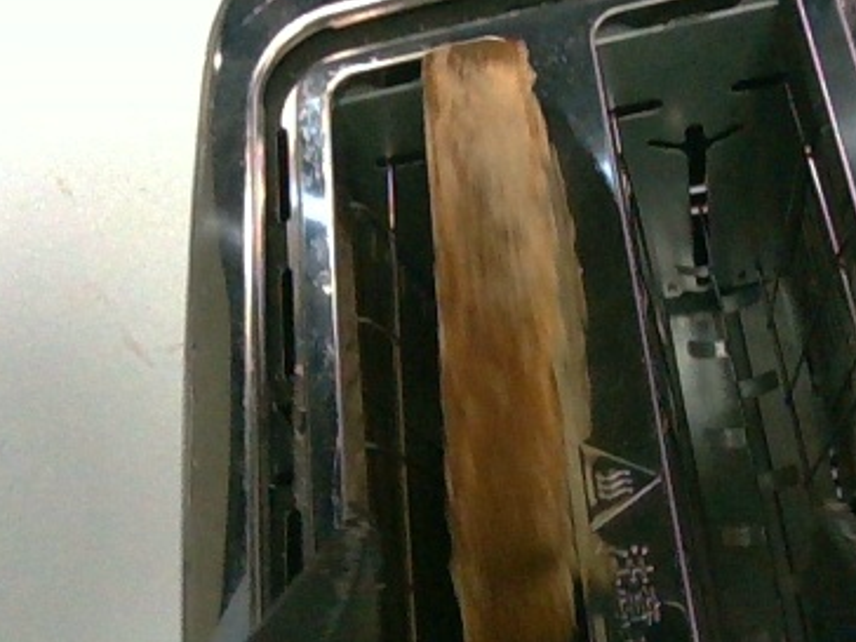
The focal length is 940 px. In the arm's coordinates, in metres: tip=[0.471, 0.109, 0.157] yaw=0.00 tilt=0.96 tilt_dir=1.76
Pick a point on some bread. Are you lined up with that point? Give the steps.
Bread: pixel (504, 424)
Spot straight below the gripper: (605, 585)
Error right in the picture ≈ -0.009 m
Error up in the picture ≈ 0.018 m
Picture right, in the arm's axes = (cos(yaw), sin(yaw)) = (cos(0.00), sin(0.00)) = (1.000, 0.000)
Picture up, in the arm's axes = (-sin(yaw), cos(yaw)) = (0.000, 1.000)
Move = error right · picture right + error up · picture up = -0.009 · (1.000, 0.000) + 0.018 · (0.000, 1.000) = (-0.009, 0.018) m
Target = tip + move = (0.471, 0.109) + (-0.009, 0.018) = (0.462, 0.127) m
Distance to move = √((-0.009)² + 0.018²) = 0.02012 m
Lined up (within 0.02 m)? 0.02012 ≥ 0.02, so no
